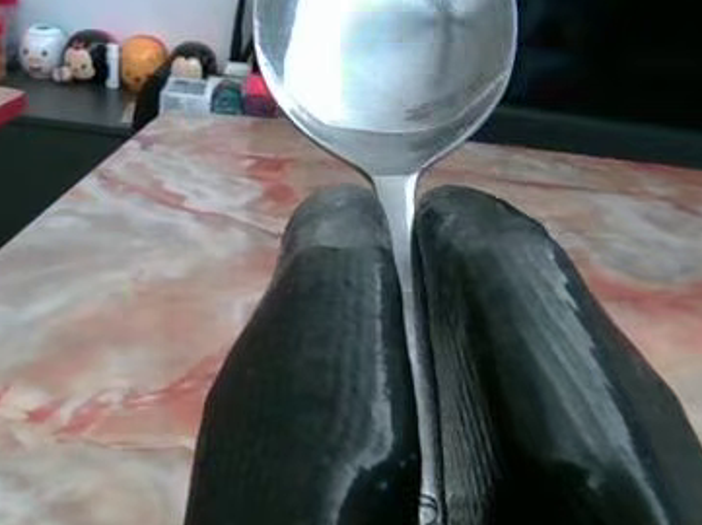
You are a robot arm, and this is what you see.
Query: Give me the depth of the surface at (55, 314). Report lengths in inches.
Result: 15.5 in
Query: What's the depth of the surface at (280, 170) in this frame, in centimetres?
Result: 68.9 cm
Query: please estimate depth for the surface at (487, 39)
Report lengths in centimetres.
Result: 12.0 cm
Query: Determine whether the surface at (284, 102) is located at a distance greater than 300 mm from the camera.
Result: No
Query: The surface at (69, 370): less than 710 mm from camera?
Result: Yes
